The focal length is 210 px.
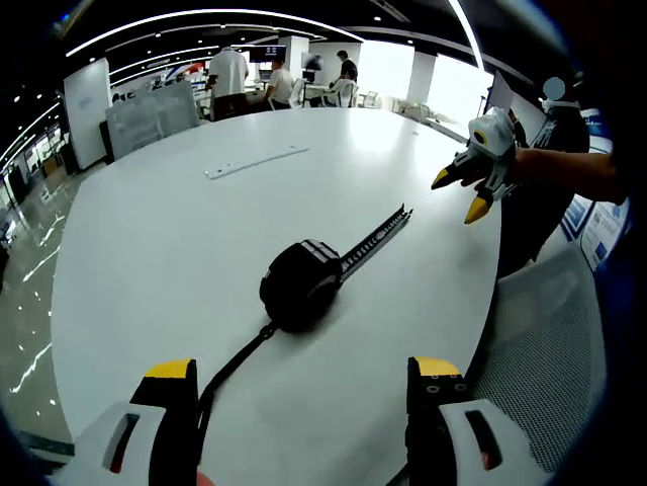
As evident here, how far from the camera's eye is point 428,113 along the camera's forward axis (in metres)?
2.563

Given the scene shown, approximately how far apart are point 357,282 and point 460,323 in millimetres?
158

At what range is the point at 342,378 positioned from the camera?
185 mm

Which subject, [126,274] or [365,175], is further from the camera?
[365,175]

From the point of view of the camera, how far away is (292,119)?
797 mm

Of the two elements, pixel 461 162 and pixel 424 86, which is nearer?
pixel 461 162

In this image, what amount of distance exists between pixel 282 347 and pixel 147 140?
1.074m

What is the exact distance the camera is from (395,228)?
340 millimetres

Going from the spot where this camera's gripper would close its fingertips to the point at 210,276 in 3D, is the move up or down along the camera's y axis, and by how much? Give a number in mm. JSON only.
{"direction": "up", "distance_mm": 32}

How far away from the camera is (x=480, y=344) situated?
20.7 centimetres

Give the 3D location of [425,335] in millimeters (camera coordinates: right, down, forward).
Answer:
(135, 95, 218)

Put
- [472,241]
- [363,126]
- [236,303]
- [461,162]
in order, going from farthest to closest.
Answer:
[363,126] → [472,241] → [461,162] → [236,303]

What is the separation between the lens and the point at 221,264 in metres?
0.264

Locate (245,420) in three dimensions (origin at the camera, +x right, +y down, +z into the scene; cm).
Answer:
(-6.1, 15.2, 14.8)

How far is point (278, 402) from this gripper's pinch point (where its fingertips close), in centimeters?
9.8

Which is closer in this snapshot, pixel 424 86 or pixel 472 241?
pixel 472 241

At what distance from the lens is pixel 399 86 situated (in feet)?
11.242

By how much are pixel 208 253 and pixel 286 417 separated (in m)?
0.226

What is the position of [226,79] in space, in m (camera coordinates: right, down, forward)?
(-1.319, -2.742, 2.311)

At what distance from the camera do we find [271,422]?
5.92 inches

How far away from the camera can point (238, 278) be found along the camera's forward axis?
25.2 cm

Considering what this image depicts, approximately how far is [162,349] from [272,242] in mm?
202

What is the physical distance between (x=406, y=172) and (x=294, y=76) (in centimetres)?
441.9

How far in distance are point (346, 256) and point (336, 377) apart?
0.153m

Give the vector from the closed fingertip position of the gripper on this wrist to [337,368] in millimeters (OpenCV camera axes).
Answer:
(22, 53, 76)

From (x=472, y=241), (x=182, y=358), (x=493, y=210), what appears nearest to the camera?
(x=182, y=358)

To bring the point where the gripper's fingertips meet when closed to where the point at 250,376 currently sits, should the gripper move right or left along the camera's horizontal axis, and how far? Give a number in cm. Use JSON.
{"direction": "left", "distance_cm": 6.3}
